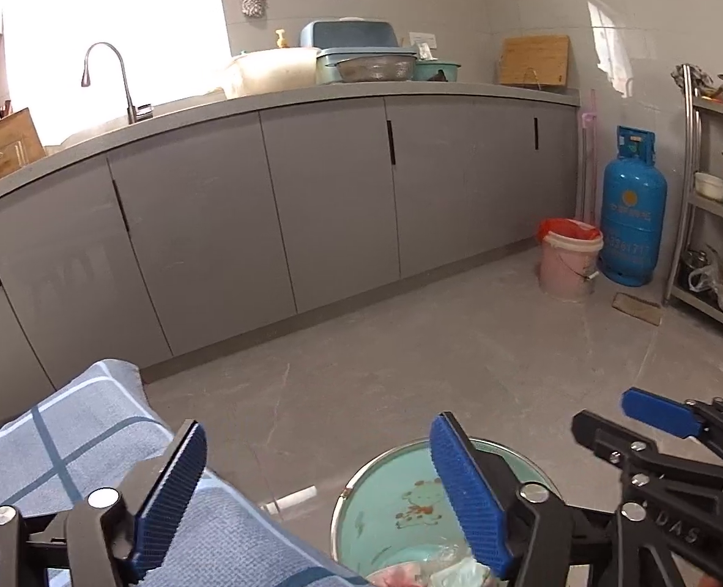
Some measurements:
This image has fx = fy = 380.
Compare the depth of the spot at (356, 274) and the spot at (71, 239). Which is farther?
spot at (356, 274)

Distance of the spot at (32, 153) from the lens, in m? Just the number.
0.92

At what distance from the camera does the spot at (549, 79) appear, in m? Just the number.
1.55

Tell me the distance from the viewpoint to the spot at (289, 6). I need it in m. Just the number.
1.27

Depth reading at the spot at (456, 50), in m? Just the number.
1.74

what depth is the spot at (372, 263) at
I need it in m. Just the number.
1.29

